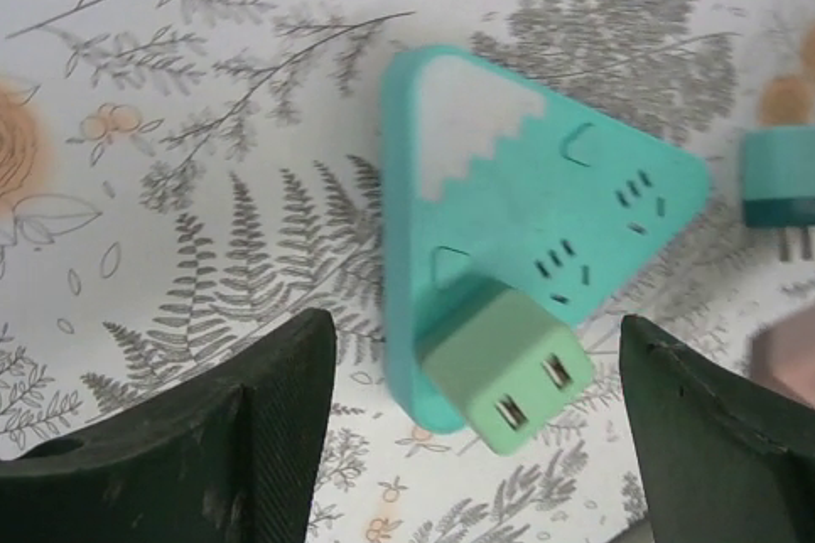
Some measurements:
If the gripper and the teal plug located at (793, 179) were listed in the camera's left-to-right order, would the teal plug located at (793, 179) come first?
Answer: No
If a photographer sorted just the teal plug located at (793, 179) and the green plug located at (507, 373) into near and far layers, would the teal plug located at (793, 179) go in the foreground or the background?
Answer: The background
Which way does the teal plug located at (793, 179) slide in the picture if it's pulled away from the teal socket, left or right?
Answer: Right
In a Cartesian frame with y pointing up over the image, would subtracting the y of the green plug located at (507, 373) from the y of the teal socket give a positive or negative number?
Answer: Positive
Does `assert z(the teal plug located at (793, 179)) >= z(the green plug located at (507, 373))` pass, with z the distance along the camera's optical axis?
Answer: Yes
